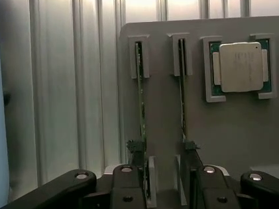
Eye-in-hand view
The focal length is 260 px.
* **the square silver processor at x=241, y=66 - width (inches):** 1.5
